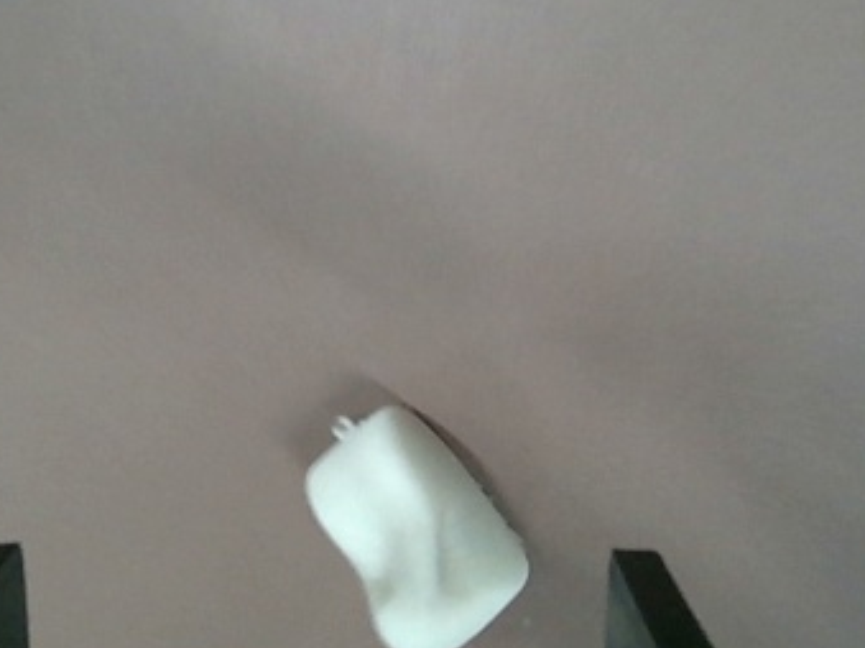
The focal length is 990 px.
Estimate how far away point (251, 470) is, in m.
0.30
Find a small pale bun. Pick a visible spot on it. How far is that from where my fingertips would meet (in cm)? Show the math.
Where the fingertips would meet: at (315, 606), depth ≈ 16.4 cm
Small pale bun: at (417, 544), depth ≈ 25.9 cm
Forward = object depth - fingertip depth = 25.9 - 16.4 = 9.5 cm
Right of the fingertips ≈ 2.1 cm
Down from the fingertips ≈ 2.0 cm
Distance = sqrt(forward^2 + right^2 + down^2) = sqrt(9.5^2 + 2.1^2 + 2.0^2) = 9.9 cm
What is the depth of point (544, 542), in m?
0.28
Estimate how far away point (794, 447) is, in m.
0.26
